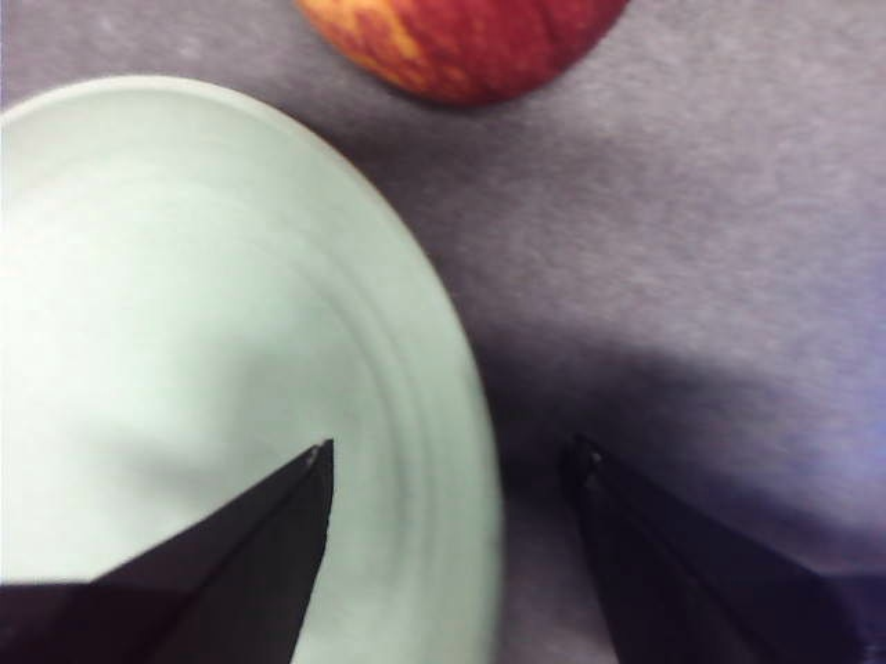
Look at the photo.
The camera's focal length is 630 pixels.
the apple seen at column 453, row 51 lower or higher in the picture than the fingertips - higher
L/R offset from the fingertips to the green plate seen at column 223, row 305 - left by 6.0 cm
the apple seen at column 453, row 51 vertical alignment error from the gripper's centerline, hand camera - up by 7.9 cm
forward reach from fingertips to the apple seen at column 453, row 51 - 0.7 cm
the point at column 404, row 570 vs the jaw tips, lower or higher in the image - lower
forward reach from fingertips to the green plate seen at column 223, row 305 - 4.3 cm
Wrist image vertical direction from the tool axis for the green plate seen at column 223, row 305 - up
